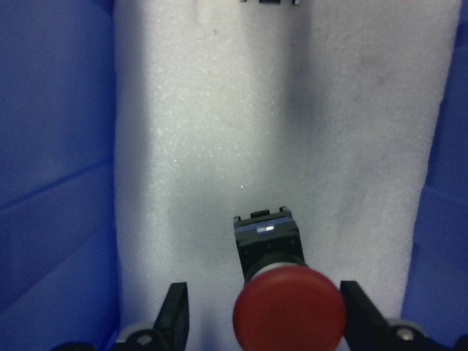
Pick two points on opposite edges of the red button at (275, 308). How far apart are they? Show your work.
Real span: about 3.7 cm
Edge pixels: (234, 308), (345, 308)
Span in pixels = 345 - 234 = 111 px
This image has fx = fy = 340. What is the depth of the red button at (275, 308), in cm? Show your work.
Distance = focal length * real span / span in pixels = 340 * 3.7 / 111 = 11.3 cm
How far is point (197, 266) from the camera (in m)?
0.185
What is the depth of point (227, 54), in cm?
16.7
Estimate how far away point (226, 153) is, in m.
0.175
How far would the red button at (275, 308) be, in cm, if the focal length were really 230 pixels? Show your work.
Distance = focal length * real span / span in pixels = 230 * 3.7 / 111 = 7.7 cm
